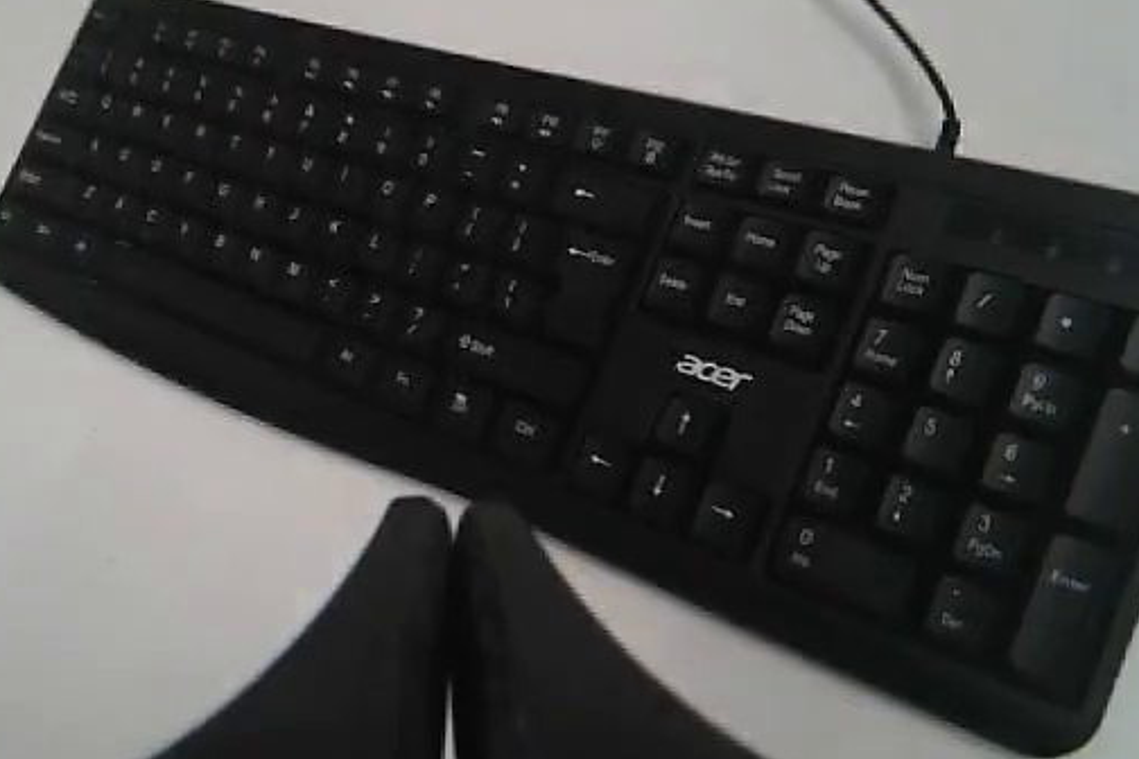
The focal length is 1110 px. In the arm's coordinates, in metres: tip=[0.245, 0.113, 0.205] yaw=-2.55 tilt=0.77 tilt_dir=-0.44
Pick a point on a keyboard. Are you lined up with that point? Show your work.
Keyboard: pixel (826, 380)
Going straight down, the gripper lands at: (776, 656)
Gap right in the image ~ 0.021 m
Gap up in the image ~ 0.072 m
Image right, in the arm's axes = (cos(yaw), sin(yaw)) = (cos(-2.55), sin(-2.55)) = (-0.830, -0.558)
Image up, in the arm's axes = (-sin(yaw), cos(yaw)) = (0.558, -0.830)
Move = gap right * image right + gap up * image up = 0.021 * (-0.830, -0.558) + 0.072 * (0.558, -0.830) = (0.023, -0.071) m
New position = tip + move = (0.245, 0.113) + (0.023, -0.071) = (0.268, 0.042) m
Length of the move = sqrt(0.023**2 + (-0.071)**2) = 0.075 m
Lined up (within 0.02 m)? 0.075 >= 0.02, so no
